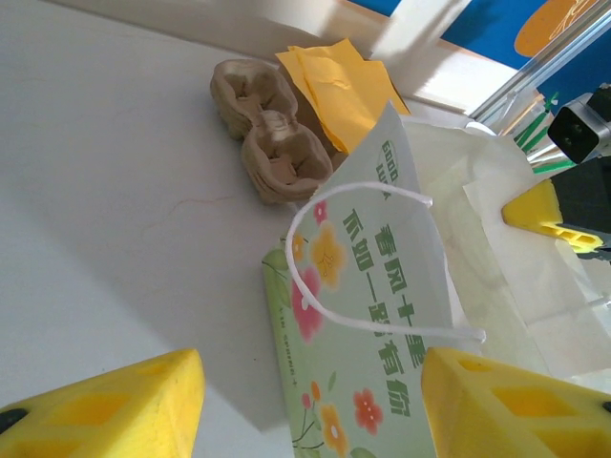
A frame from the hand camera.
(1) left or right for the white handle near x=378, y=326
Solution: Right
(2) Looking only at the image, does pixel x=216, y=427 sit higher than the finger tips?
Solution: No
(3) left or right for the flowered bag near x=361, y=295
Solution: Right
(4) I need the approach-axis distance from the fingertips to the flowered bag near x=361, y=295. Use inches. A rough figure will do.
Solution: ~5 in
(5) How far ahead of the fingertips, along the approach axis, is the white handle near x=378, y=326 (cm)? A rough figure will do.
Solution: ~9 cm
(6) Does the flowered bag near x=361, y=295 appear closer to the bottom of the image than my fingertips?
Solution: No
